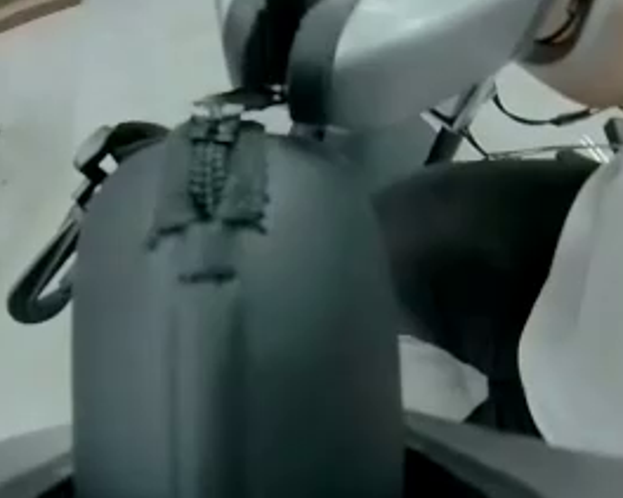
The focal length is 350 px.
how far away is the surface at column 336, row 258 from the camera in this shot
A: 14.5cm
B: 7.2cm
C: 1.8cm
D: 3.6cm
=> B: 7.2cm
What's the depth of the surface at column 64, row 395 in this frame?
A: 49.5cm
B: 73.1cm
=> B: 73.1cm
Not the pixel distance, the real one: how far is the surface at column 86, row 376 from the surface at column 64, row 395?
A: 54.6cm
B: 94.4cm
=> B: 94.4cm
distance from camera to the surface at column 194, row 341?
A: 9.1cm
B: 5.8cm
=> B: 5.8cm
